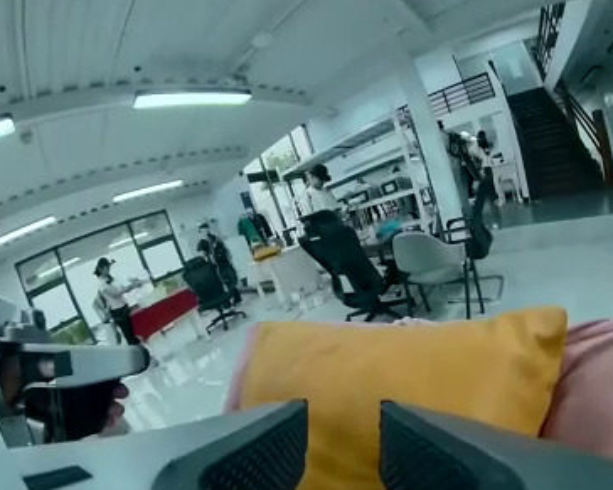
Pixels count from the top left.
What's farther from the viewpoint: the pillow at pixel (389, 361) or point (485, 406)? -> Between the pillow at pixel (389, 361) and point (485, 406), the more distant from the lens is the pillow at pixel (389, 361).
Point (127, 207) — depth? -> From the look of it, point (127, 207) is 481 cm from the camera.
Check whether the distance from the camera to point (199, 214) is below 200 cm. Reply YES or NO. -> NO
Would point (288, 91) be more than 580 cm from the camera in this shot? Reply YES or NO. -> NO
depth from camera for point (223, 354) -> Point (223, 354) sits 273 cm from the camera.
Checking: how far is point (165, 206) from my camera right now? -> Looking through the camera, point (165, 206) is about 518 cm away.
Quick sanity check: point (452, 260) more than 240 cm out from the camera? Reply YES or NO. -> NO
